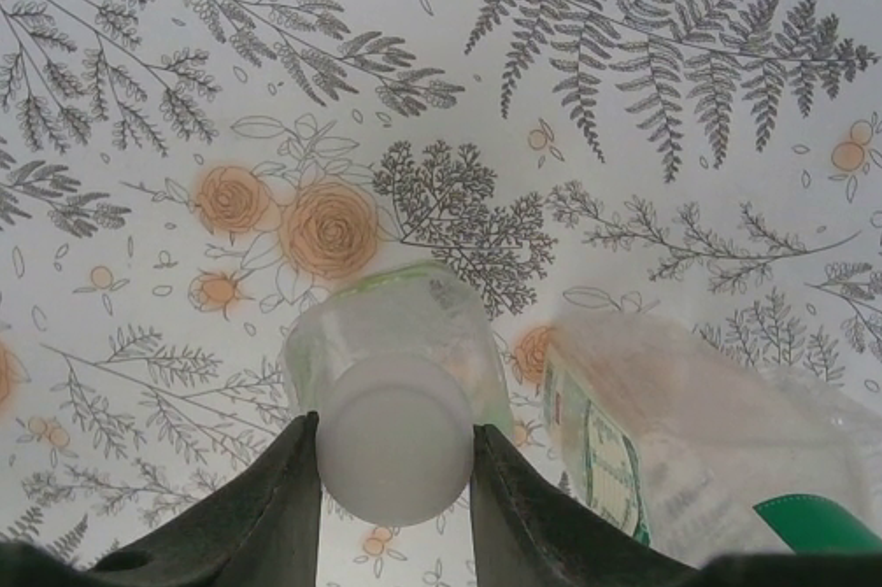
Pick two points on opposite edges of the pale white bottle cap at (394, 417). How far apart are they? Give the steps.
True size ≈ 3.5 cm
Edges: (394, 354), (394, 524)
Size in pixels = 524 - 354 = 170 px
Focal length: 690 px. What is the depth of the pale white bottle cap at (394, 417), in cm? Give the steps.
Distance from the camera = focal length * true size / size in pixels = 690 * 3.5 / 170 = 14.2 cm
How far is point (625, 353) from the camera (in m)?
0.282
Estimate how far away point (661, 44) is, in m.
0.265
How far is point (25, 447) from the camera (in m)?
0.309
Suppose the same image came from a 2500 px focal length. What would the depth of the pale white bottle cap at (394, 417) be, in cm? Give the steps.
Distance from the camera = focal length * true size / size in pixels = 2500 * 3.5 / 170 = 51.5 cm
